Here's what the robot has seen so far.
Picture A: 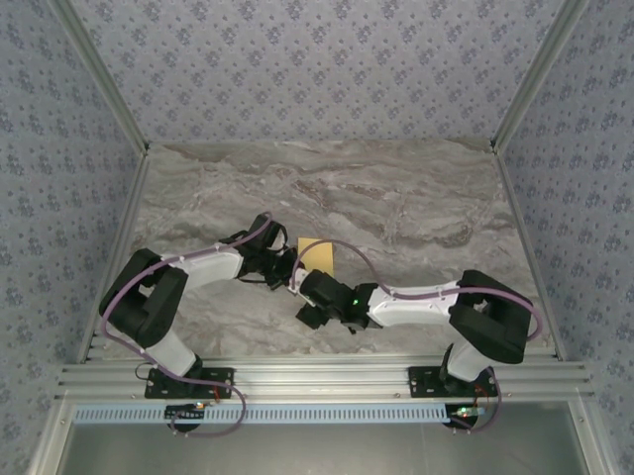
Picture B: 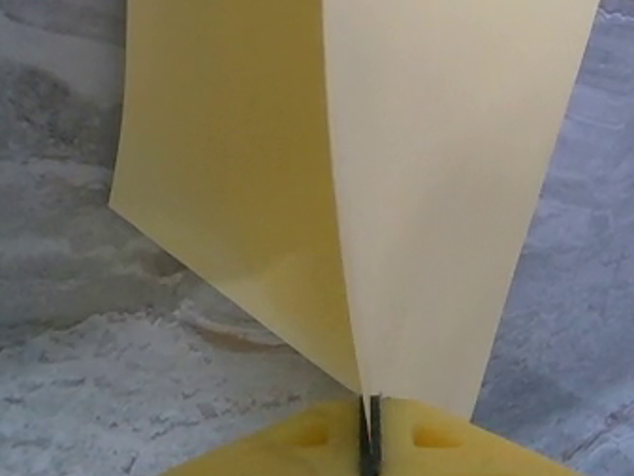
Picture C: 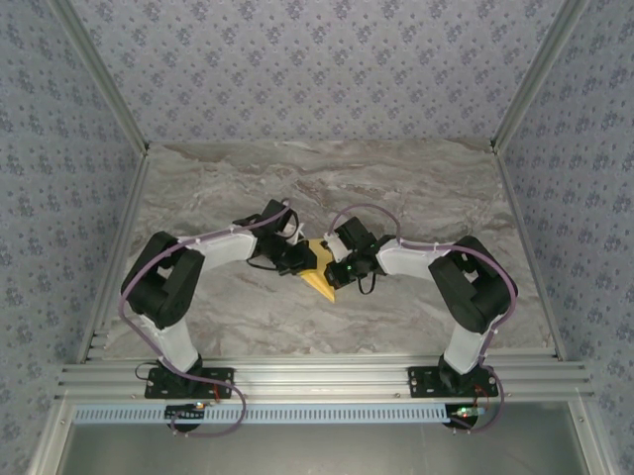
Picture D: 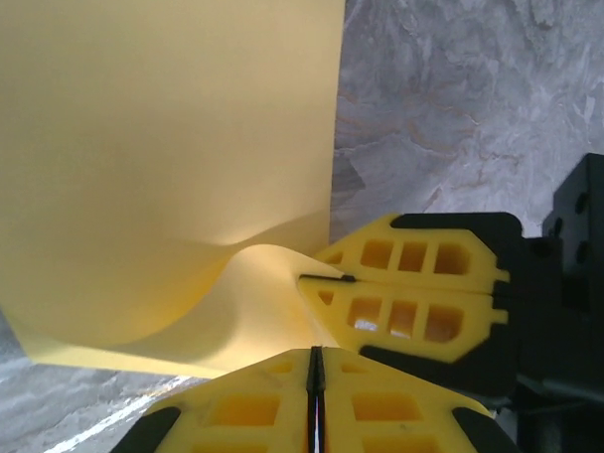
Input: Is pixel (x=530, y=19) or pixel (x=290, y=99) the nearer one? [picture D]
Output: pixel (x=290, y=99)
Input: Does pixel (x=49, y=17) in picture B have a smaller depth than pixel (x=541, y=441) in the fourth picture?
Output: Yep
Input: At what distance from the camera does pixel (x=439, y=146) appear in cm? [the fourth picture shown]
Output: 17.8
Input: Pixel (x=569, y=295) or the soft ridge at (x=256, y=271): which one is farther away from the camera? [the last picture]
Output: soft ridge at (x=256, y=271)
